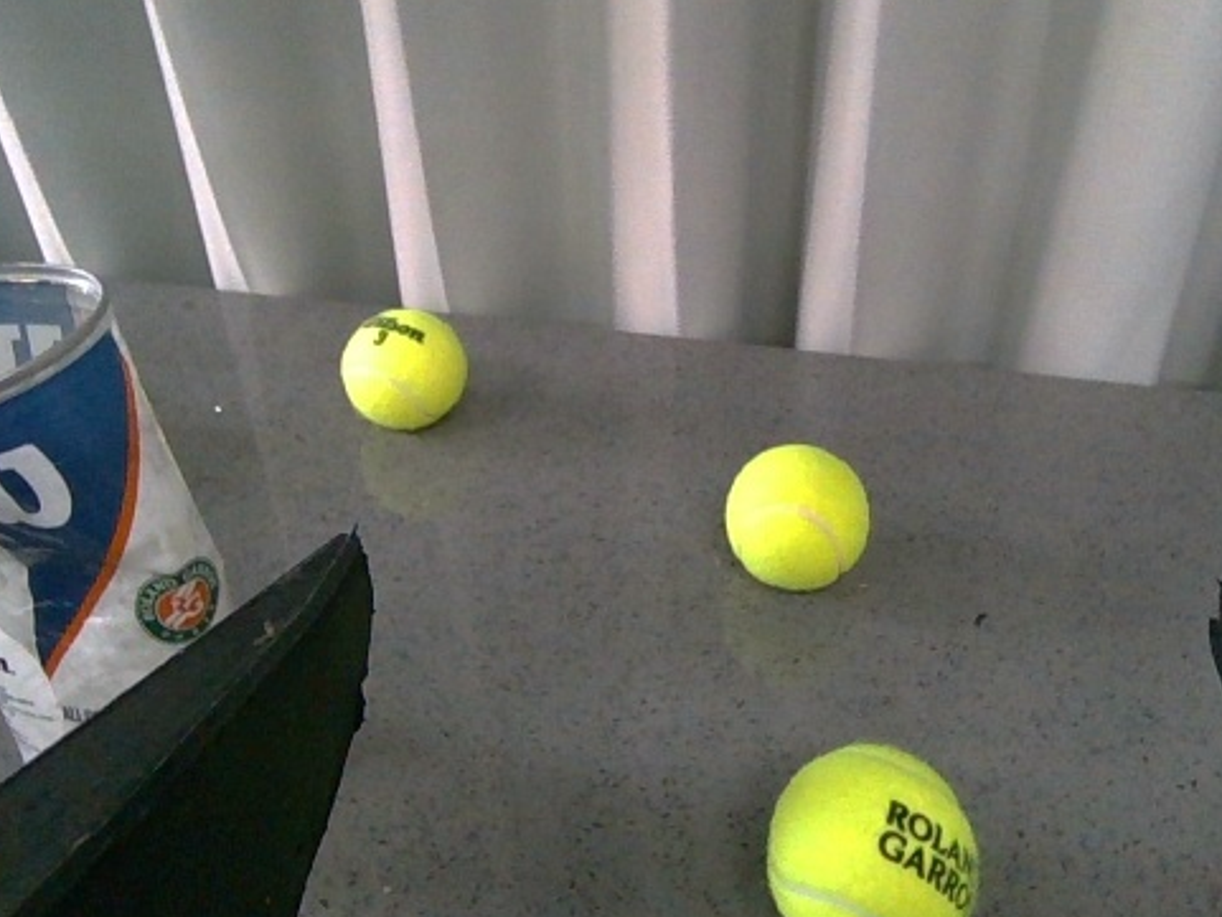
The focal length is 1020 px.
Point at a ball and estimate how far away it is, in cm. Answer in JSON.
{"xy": [872, 844], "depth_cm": 29.9}
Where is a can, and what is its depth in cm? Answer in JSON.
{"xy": [41, 486], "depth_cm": 26.9}
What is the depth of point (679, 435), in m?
0.598
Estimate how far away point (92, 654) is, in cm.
30.6
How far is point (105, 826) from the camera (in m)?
0.062
